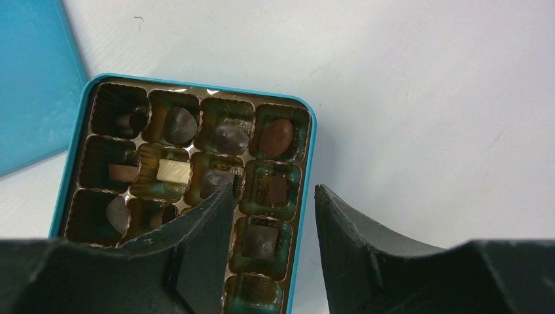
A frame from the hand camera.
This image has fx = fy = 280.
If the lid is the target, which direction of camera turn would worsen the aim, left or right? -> right
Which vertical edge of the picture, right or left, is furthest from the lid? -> right
